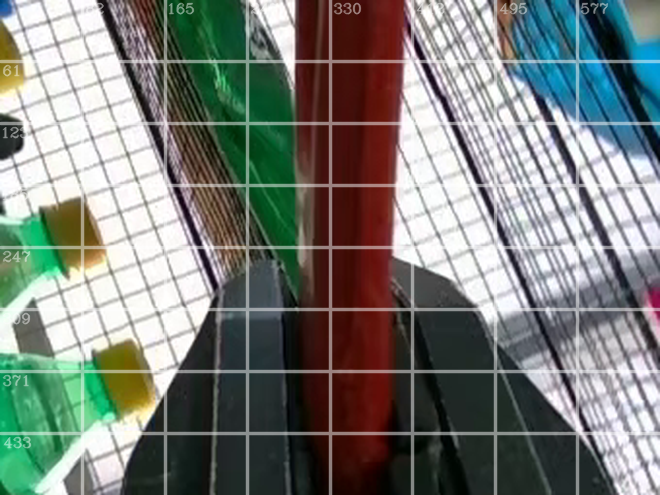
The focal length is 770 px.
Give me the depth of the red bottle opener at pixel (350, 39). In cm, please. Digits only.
5.8
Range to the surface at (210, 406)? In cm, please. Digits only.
6.7
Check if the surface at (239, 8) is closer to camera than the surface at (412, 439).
Nope.
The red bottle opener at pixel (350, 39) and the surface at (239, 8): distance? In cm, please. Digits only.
9.4
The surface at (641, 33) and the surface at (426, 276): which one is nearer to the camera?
surface at (426, 276)
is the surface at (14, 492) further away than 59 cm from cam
Nope.
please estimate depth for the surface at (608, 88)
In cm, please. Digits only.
27.3
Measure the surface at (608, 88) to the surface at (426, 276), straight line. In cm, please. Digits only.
21.9
